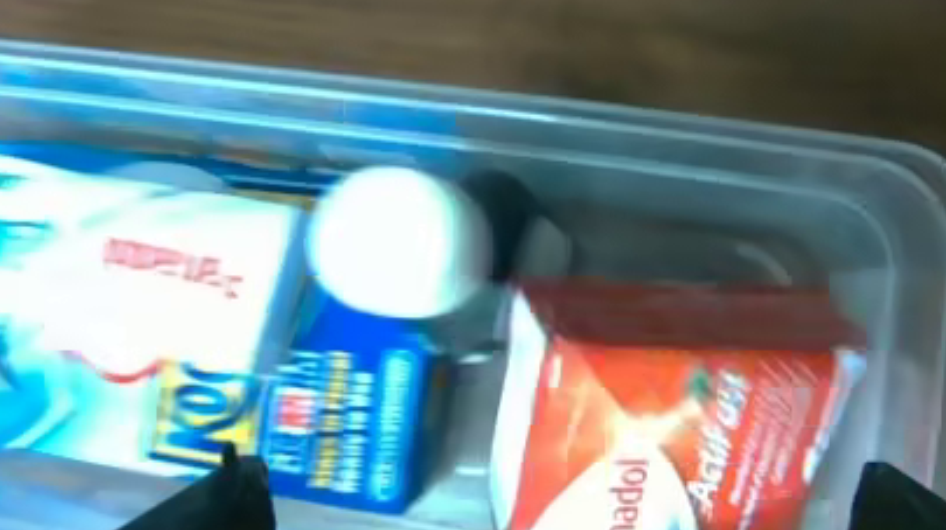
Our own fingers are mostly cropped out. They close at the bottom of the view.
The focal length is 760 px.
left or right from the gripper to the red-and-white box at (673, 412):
right
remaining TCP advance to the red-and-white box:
8 cm
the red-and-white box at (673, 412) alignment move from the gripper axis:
right 3 cm / down 4 cm
